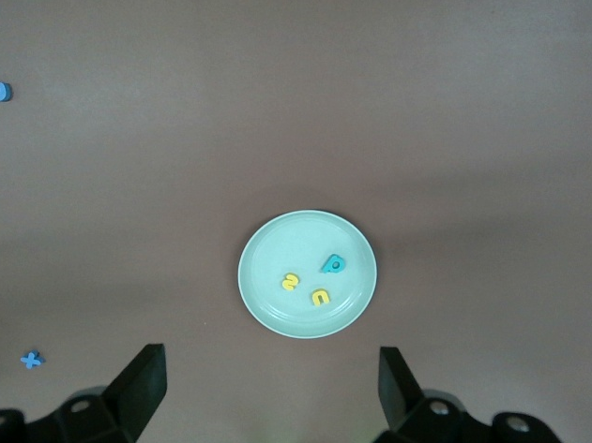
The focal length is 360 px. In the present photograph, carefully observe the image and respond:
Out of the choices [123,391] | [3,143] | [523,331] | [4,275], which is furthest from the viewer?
[523,331]

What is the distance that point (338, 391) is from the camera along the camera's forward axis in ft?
1.971

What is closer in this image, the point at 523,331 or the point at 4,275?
the point at 4,275

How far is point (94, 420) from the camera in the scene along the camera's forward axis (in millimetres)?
101

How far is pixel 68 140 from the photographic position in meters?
0.486

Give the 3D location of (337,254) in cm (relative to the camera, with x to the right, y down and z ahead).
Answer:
(6.1, 4.8, 53.1)

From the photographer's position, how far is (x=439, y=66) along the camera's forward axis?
470 mm

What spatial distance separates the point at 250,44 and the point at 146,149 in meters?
0.195

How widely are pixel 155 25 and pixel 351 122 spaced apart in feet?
0.904

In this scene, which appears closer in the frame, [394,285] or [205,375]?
[394,285]

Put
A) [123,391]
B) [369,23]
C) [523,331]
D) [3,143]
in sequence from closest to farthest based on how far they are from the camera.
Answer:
[123,391]
[369,23]
[3,143]
[523,331]

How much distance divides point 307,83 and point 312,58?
0.032 metres

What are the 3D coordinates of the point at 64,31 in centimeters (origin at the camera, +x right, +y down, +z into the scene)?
(-28.8, -23.7, 45.1)

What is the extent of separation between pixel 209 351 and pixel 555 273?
554 mm

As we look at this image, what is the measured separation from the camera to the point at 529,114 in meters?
0.488

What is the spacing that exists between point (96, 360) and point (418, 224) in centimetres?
54.4

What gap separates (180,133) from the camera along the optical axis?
0.486 metres

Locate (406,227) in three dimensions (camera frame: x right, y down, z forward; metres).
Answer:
(0.161, 0.008, 0.527)

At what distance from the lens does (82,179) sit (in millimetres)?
499

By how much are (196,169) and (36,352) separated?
39.4cm

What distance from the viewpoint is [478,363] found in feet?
1.941

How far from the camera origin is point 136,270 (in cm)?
53.6
